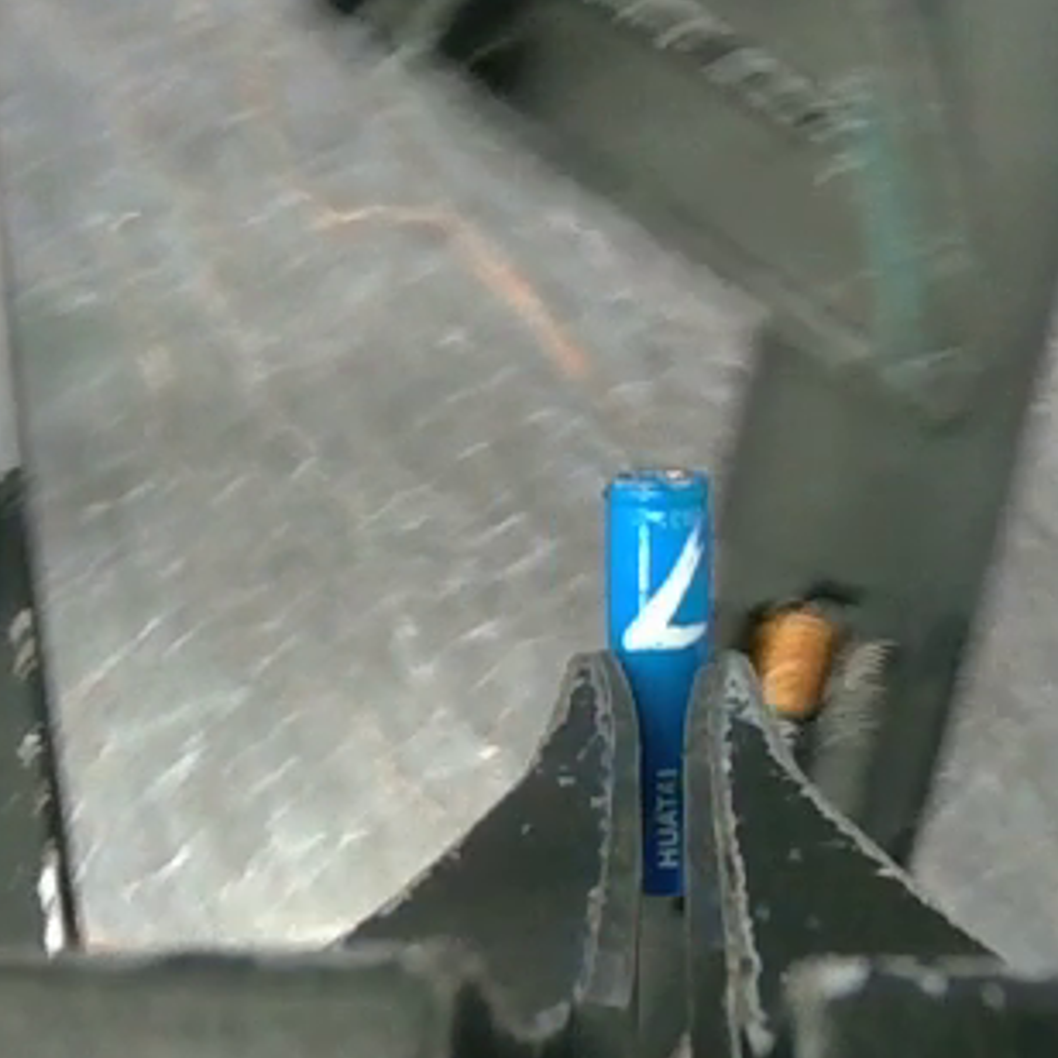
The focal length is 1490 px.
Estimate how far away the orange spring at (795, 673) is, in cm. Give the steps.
Real size ≈ 1.5 cm
Opposite edges: (795, 606), (795, 719)
Size in pixels = 719 - 606 = 113 px
Distance from the camera = focal length · real size / size in pixels = 1490 · 1.5 / 113 = 19.8 cm
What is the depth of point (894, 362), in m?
0.181
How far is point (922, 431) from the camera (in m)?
0.188
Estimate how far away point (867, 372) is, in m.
0.182
